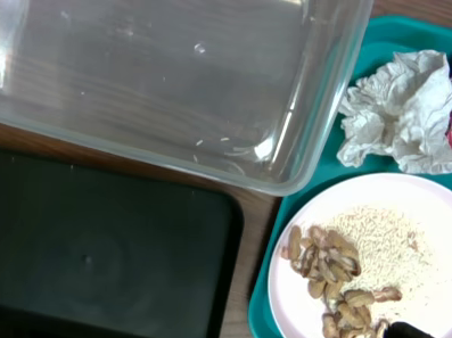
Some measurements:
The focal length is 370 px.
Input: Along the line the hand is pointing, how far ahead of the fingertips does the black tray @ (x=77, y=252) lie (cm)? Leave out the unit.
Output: 22.0
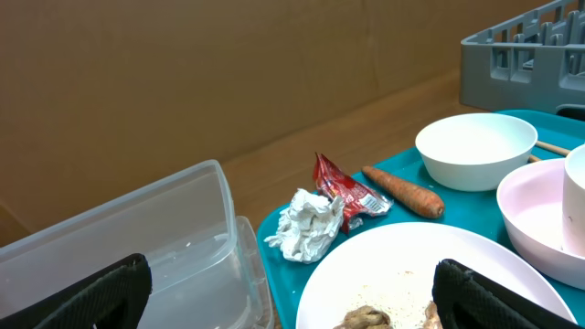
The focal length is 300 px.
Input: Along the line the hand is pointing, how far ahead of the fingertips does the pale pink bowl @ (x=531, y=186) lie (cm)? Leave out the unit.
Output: 16.5
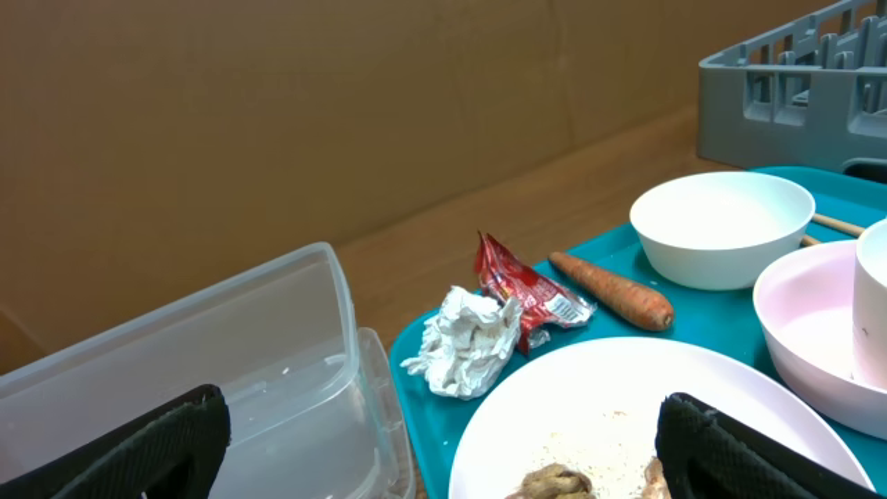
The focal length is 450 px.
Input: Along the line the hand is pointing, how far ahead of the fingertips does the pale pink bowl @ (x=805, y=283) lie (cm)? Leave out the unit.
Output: 16.5
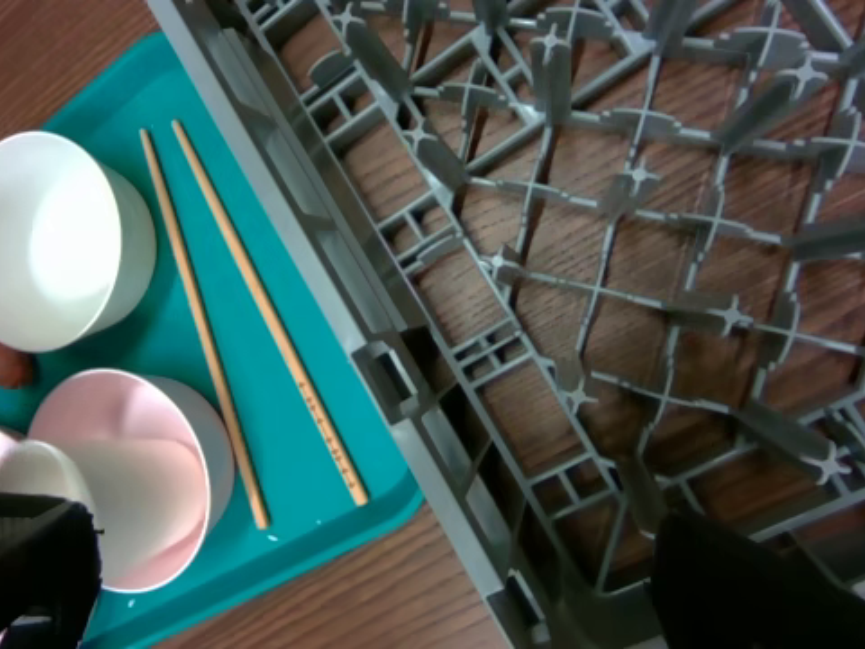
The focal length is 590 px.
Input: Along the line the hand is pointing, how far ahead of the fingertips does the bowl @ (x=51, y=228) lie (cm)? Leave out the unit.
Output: 26.9
